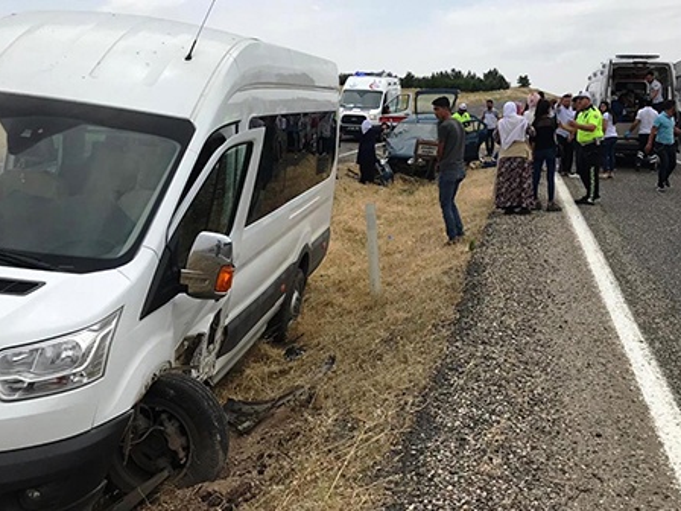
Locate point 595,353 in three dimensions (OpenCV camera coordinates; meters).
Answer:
(1.72, 0.66, 5.51)

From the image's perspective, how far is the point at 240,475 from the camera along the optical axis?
14.4ft

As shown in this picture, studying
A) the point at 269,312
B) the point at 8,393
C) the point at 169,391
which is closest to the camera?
the point at 8,393

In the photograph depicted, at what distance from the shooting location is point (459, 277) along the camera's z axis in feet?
27.0

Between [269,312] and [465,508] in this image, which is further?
[269,312]

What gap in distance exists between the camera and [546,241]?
955cm

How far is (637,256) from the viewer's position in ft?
28.9

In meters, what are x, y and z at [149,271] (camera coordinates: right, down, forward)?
(-0.86, 0.07, 3.78)

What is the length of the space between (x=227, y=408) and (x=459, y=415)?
4.94 ft

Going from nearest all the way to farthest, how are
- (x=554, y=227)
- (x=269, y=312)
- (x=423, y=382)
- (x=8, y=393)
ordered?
(x=8, y=393) < (x=423, y=382) < (x=269, y=312) < (x=554, y=227)

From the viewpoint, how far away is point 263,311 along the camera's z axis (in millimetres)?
6118

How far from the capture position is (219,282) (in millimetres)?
4134

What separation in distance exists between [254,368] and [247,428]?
5.24 ft

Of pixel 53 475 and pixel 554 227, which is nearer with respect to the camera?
pixel 53 475

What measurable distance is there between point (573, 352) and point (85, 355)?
11.2 ft

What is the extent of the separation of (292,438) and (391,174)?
590 inches

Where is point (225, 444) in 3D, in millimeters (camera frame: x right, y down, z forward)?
(-545, 901, 3965)

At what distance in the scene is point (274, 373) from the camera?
21.6 ft

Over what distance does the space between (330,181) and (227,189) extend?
12.8ft

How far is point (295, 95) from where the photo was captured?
6504mm

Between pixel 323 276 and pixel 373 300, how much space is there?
1.76 meters

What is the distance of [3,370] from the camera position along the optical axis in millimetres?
3127

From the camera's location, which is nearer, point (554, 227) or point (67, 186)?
point (67, 186)
